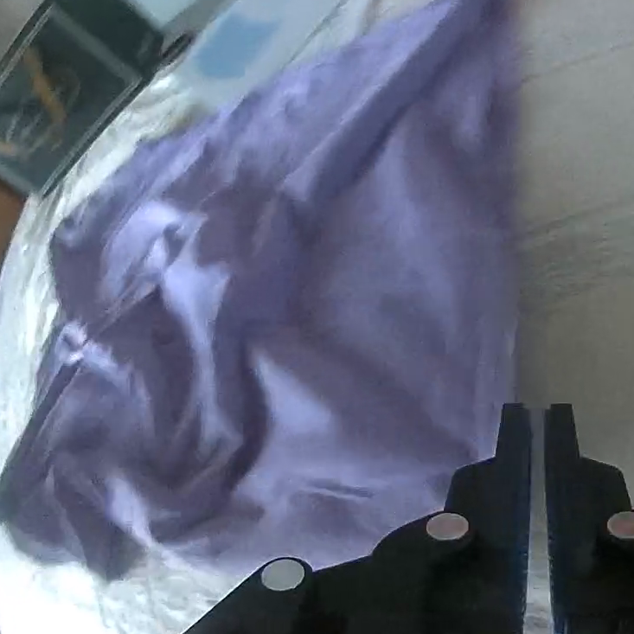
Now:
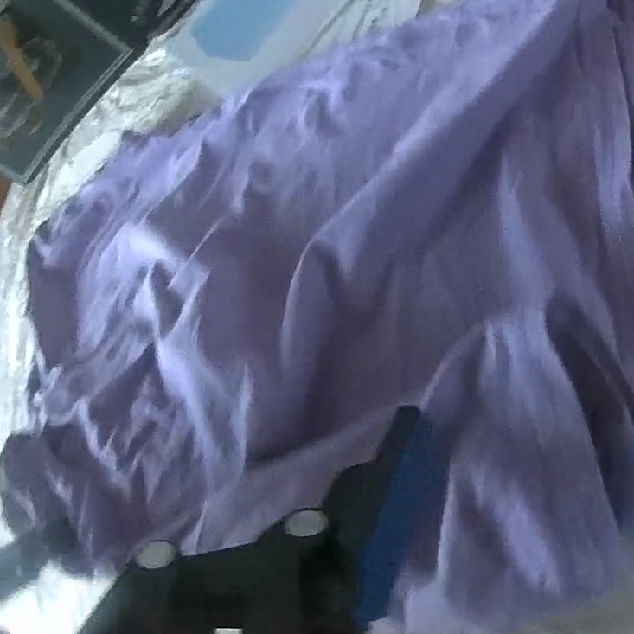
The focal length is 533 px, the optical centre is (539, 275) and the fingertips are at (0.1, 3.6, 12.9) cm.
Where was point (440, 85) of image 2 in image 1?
[370, 80]
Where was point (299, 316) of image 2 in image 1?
[269, 232]
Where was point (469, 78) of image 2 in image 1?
[386, 73]
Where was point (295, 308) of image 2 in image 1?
[267, 228]
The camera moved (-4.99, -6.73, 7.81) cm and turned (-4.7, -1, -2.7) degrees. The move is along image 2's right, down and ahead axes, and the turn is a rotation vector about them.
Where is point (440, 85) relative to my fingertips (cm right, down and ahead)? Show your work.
Match in image 1: (370, 80)
Lens distortion: too large to triangulate
Depth by eye ≈ 21.2 cm
Right of the camera ≈ -4.2 cm
Down from the camera ≈ -8.0 cm
From the fingertips = (right, down, depth) − fingertips = (-4.2, -8.0, 21.2) − (0.1, 3.6, 12.9) = (-4.3, -11.6, 8.3) cm
Would closing now pinch that exact spot? no
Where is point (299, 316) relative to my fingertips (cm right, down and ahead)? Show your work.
Match in image 1: (269, 232)
Lens distortion: too large to triangulate
Depth by eye ≈ 18.6 cm
Right of the camera ≈ -9.0 cm
Down from the camera ≈ 1.5 cm
From the fingertips = (right, down, depth) − fingertips = (-9.0, 1.5, 18.6) − (0.1, 3.6, 12.9) = (-9.1, -2.1, 5.7) cm
Would closing now pinch that exact spot? no
